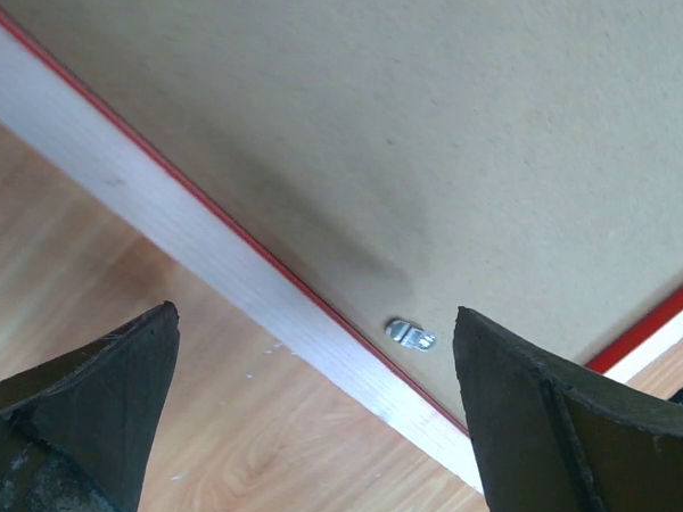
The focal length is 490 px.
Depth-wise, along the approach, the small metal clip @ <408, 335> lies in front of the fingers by 12 millimeters.
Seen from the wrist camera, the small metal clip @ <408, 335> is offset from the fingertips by 34 millimeters right.
